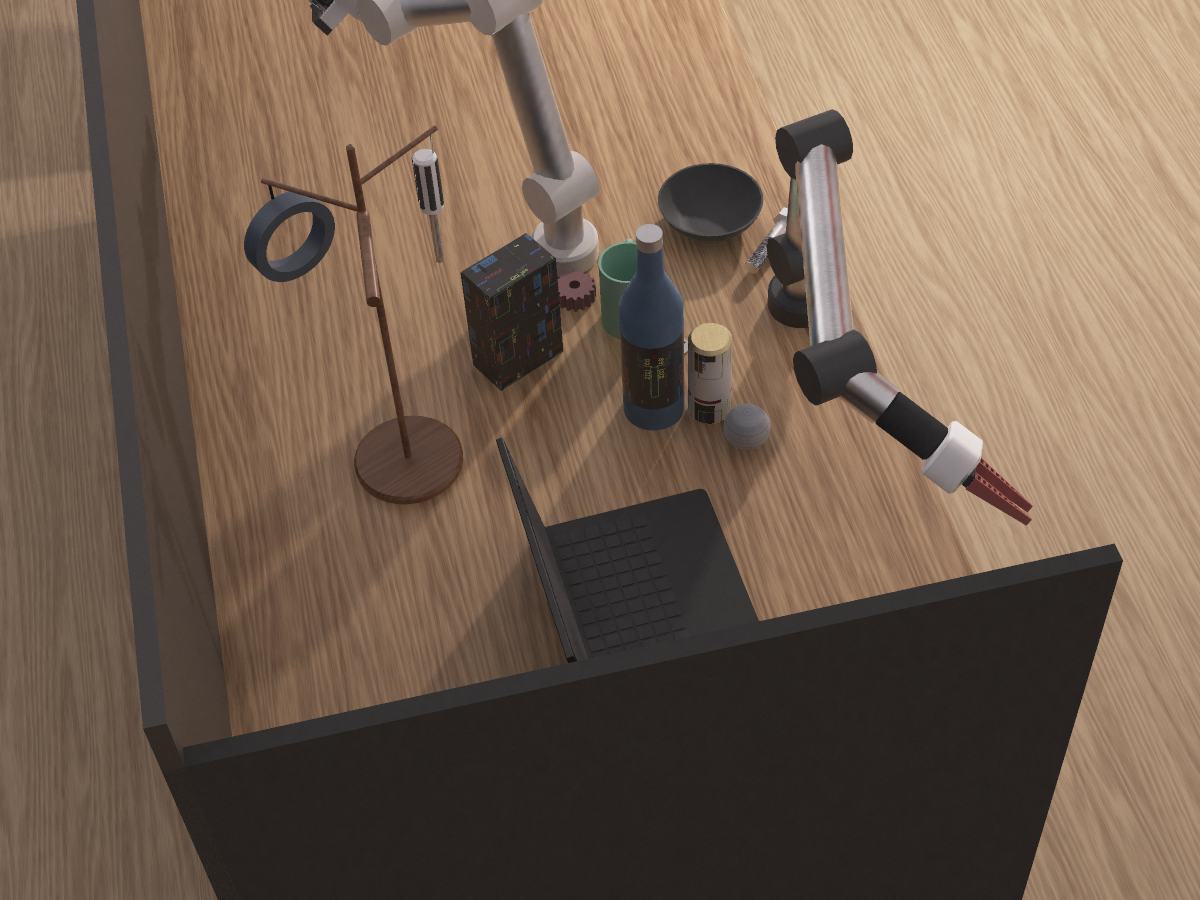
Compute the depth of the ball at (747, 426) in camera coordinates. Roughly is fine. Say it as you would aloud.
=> Two hundred twenty-seven centimetres.
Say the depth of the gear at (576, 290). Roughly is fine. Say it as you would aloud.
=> Two hundred forty-six centimetres.
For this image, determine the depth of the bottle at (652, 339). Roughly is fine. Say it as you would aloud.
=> Two hundred twenty-one centimetres.
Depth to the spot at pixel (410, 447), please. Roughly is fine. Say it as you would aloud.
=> Two hundred thirty-two centimetres.
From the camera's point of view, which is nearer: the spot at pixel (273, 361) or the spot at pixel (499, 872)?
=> The spot at pixel (499, 872).
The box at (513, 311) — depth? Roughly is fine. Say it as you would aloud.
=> Two hundred thirty centimetres.
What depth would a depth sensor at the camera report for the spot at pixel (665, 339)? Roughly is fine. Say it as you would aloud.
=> Two hundred twenty-one centimetres.
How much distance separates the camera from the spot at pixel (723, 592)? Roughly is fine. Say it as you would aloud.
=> Two hundred sixteen centimetres.
